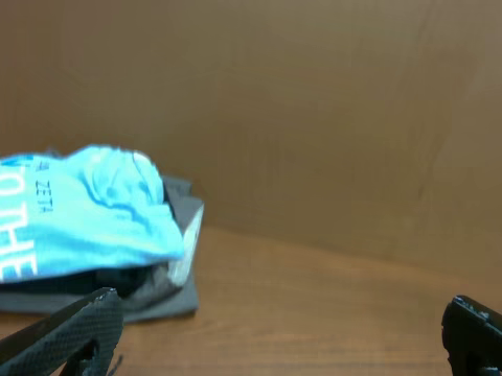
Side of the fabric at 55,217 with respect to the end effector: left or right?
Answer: left
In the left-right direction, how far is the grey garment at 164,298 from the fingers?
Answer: left by 15.1 cm
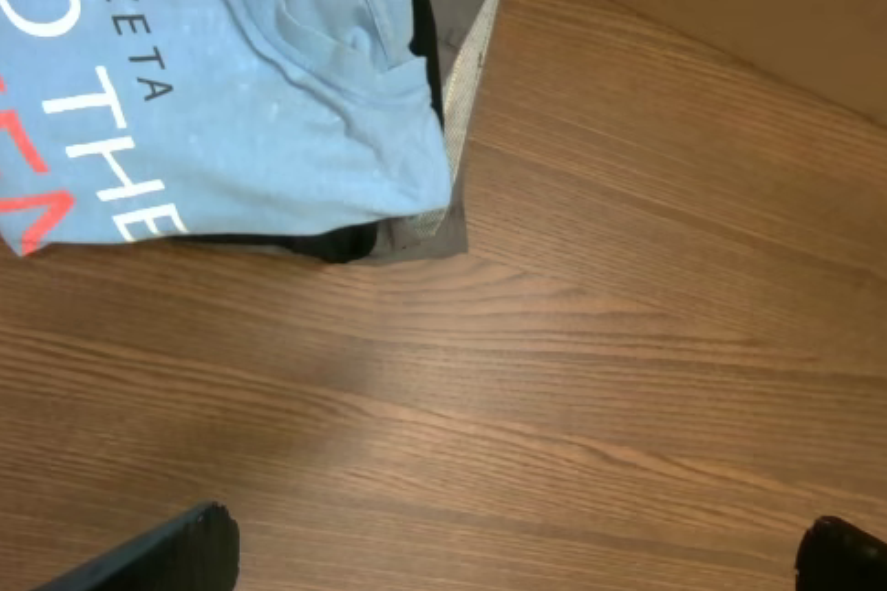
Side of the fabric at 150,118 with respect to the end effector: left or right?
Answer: left
